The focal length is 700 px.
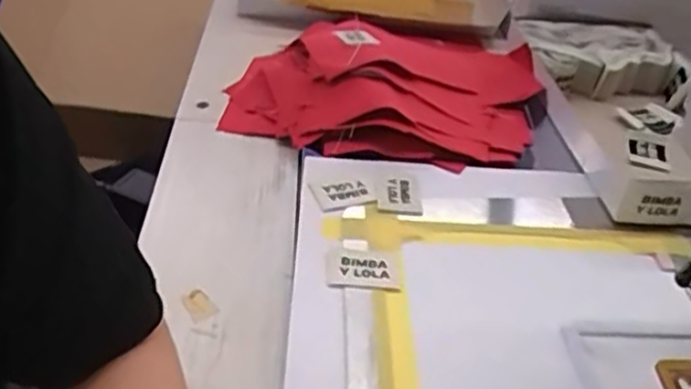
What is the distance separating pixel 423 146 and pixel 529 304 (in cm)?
17.2

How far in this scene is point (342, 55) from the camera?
60.6cm

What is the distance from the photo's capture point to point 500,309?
0.464 metres

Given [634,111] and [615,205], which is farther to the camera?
[634,111]

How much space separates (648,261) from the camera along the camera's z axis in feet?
1.690

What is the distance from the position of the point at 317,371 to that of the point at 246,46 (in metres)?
0.436

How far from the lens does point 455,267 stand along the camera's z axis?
48.6cm

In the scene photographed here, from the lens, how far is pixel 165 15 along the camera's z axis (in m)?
1.166

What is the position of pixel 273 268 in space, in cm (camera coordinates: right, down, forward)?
(-5.0, 5.1, 48.7)

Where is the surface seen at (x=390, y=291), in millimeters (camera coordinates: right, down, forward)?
(30, 64, 461)

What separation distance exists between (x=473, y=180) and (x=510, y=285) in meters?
0.127

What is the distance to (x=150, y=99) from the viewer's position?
3.975 ft

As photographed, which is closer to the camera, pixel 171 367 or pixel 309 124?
pixel 171 367

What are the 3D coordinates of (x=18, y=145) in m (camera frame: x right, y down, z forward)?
(-0.127, -0.019, 0.273)

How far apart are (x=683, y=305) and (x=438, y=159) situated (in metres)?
0.212

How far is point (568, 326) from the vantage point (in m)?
0.453

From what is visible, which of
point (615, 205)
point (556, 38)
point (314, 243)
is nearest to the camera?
point (314, 243)

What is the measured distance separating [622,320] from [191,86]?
43.7 centimetres

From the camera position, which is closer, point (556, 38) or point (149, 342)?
point (149, 342)

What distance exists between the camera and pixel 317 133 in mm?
585

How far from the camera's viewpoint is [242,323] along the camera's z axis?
448 mm

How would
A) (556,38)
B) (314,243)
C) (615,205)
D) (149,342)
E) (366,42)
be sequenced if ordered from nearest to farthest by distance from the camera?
1. (149,342)
2. (314,243)
3. (615,205)
4. (366,42)
5. (556,38)

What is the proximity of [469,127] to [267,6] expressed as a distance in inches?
12.90
